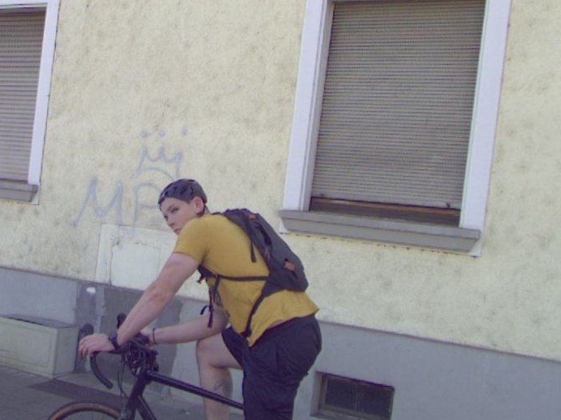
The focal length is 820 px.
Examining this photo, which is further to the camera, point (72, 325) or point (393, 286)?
point (72, 325)

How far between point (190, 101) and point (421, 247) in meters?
2.32

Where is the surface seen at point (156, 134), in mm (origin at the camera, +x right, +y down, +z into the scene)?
(-1123, -662, 7464)

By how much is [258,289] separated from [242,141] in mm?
3665

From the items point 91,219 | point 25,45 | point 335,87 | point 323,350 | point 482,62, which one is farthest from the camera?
point 25,45

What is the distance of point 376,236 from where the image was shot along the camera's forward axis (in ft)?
22.1

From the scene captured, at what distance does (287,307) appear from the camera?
3618 millimetres

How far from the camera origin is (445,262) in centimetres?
665

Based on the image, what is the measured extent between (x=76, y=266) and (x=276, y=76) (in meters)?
2.51

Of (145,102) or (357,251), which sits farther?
(145,102)

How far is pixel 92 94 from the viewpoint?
25.2 feet

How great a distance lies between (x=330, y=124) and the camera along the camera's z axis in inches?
282

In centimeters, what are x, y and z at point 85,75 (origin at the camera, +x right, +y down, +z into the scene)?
(-186, -126, 774)

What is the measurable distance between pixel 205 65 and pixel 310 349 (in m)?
4.21

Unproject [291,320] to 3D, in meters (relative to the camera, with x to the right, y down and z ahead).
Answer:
(0.04, 0.46, 3.59)

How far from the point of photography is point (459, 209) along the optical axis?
680cm

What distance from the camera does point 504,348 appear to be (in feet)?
21.3

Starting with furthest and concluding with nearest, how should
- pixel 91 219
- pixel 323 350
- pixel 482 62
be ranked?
pixel 91 219
pixel 482 62
pixel 323 350

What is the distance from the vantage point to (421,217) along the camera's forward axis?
6882 mm

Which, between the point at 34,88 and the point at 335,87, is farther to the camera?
the point at 34,88

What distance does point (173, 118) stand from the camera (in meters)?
7.42

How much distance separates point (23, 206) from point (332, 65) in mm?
3206

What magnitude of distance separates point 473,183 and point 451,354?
4.03 ft
